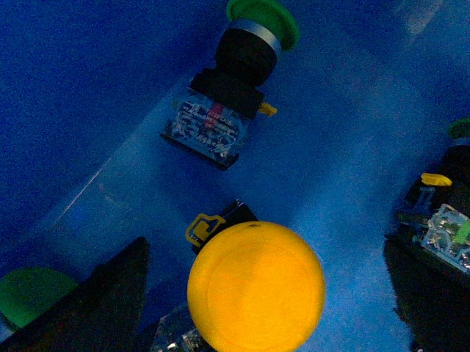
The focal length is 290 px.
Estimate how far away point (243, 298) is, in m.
0.076
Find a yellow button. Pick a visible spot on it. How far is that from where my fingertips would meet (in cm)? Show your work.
Where the fingertips would meet: pixel (260, 242), depth: about 10.2 cm
Yellow button: pixel (256, 287), depth: about 7.6 cm
Forward = object depth - fingertip depth = 7.6 - 10.2 = -2.6 cm
Right of the fingertips: about -0.3 cm
Down from the fingertips: about 0.6 cm
Distance = sqrt(forward^2 + right^2 + down^2) = sqrt((-2.6)^2 + (-0.3)^2 + 0.6^2) = 2.7 cm
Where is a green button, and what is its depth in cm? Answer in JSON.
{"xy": [242, 51], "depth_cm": 12.8}
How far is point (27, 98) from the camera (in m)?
0.087
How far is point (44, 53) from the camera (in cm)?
8.2
